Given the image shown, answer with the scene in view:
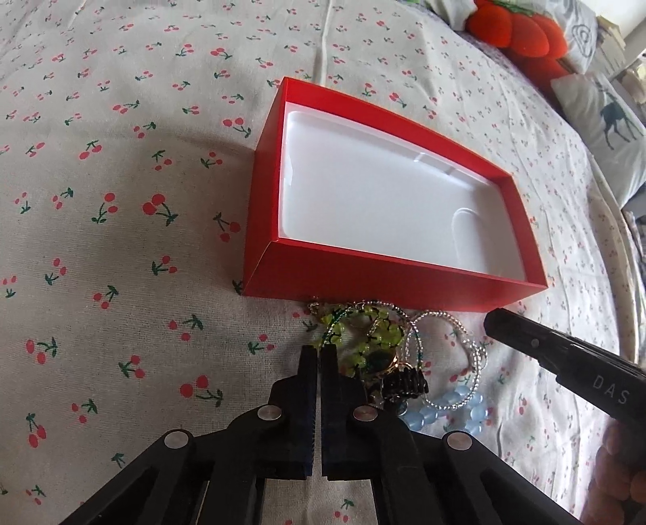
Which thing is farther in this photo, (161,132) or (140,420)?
(161,132)

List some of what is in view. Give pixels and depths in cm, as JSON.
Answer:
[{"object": "cherry-print cotton cloth", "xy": [121, 202], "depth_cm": 12.1}, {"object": "white moulded liner", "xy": [377, 195], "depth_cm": 14.5}]

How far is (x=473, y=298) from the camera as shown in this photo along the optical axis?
0.516ft

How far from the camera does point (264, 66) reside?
0.19 m

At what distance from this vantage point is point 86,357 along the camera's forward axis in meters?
0.10

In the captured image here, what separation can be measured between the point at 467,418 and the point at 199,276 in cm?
18.1

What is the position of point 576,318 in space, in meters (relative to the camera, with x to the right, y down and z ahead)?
(0.299, 0.055, 0.254)

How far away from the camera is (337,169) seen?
13.8cm

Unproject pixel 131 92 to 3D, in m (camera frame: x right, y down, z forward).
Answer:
(-0.131, -0.122, 0.144)

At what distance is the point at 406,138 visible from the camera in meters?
0.16

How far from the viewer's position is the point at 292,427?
7.5cm

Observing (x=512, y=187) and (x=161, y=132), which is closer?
(x=161, y=132)

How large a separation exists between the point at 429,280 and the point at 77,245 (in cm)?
16.6

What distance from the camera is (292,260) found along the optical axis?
0.335 ft

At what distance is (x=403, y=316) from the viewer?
6.61 inches

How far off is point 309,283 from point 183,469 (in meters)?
0.09

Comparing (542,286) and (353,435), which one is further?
(542,286)

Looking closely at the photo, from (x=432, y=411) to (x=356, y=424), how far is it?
105 millimetres
